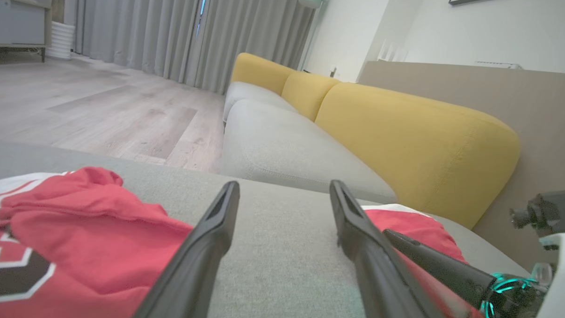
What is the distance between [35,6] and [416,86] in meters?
2.93

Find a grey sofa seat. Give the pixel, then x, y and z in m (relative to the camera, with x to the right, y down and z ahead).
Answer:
(283, 150), at (0.002, -0.025, 0.708)

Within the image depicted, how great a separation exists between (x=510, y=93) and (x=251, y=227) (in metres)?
1.11

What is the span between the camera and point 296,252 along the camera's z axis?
0.27m

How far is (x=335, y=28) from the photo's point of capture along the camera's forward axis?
99.10 inches

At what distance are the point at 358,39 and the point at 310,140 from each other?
1547 mm

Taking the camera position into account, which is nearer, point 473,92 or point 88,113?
point 473,92

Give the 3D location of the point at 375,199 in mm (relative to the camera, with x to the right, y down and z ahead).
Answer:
(299, 130, 725)

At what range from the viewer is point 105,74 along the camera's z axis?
2.33 m

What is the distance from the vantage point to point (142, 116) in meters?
1.58

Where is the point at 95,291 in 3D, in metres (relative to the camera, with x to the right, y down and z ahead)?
(-0.104, 0.073, 0.119)

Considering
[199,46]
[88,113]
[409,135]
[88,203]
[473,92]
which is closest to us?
[88,203]

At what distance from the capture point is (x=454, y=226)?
1.963ft

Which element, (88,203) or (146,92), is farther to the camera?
(146,92)

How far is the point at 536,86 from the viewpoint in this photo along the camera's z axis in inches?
30.03

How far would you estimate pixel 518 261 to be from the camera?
0.69 m

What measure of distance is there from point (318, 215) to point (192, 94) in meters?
2.77

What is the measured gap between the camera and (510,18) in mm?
1124
